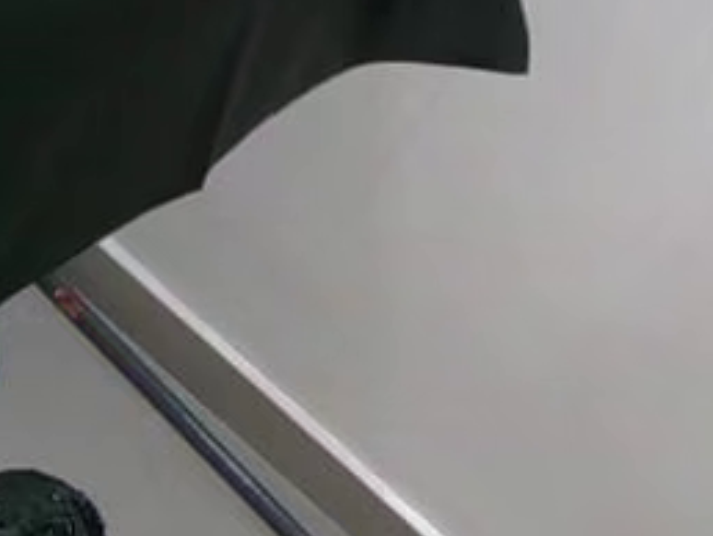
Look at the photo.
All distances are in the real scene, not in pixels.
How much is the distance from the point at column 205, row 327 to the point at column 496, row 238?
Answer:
30.5 cm
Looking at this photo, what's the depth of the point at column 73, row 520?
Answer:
9.4 cm
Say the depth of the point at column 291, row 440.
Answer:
104.3 cm
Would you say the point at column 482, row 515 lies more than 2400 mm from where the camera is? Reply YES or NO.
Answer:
NO
